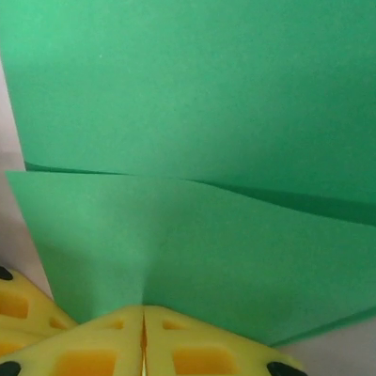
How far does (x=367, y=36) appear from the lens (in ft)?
0.18

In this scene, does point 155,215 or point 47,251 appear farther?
point 47,251

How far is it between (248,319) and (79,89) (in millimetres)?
62

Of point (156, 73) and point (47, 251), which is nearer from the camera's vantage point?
point (156, 73)

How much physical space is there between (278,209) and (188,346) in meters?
0.03

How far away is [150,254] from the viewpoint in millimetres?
86

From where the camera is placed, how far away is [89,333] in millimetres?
72

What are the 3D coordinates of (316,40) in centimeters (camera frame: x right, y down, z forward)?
(1.9, -2.3, 5.9)

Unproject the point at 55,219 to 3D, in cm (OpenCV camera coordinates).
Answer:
(-3.7, 0.9, 9.9)

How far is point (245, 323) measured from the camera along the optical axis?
0.08 m

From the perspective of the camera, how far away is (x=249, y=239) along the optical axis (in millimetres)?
73

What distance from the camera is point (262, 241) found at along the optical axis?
0.07 meters

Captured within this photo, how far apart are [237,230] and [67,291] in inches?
2.33

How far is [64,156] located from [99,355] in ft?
0.16

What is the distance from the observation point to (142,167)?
0.08 m

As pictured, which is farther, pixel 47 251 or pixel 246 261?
pixel 47 251

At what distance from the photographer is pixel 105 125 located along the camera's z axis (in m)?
0.08

